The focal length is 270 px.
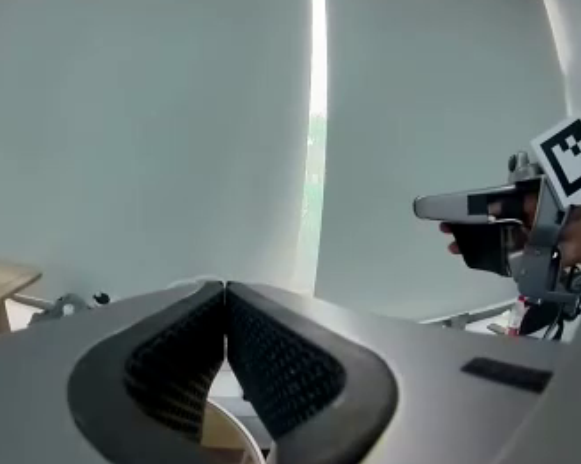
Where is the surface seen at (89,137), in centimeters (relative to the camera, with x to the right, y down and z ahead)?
(-70.2, -30.0, 73.6)

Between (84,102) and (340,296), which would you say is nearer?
(84,102)

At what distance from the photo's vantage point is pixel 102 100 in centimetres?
71.3

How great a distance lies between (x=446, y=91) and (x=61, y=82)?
158.8 cm

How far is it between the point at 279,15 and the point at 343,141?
54.1 centimetres

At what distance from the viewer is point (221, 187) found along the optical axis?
2.988ft

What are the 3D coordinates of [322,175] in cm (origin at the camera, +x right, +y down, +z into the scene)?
(11.7, -19.7, 96.3)

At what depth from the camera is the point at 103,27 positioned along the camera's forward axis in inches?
24.99

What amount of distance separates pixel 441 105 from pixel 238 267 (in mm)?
1054

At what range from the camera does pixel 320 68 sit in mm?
883

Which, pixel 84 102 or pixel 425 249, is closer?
pixel 84 102

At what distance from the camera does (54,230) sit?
78.1 cm

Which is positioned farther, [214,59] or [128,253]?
[128,253]

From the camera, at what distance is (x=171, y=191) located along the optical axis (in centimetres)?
86.7

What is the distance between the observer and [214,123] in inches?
33.26

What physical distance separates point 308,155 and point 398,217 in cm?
43.7

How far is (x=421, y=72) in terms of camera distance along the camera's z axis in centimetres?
98.2

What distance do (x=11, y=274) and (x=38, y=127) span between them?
564 millimetres

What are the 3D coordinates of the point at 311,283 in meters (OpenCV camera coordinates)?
(0.080, 0.192, 1.058)

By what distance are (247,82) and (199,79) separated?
0.175 m

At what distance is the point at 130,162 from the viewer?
0.801 meters
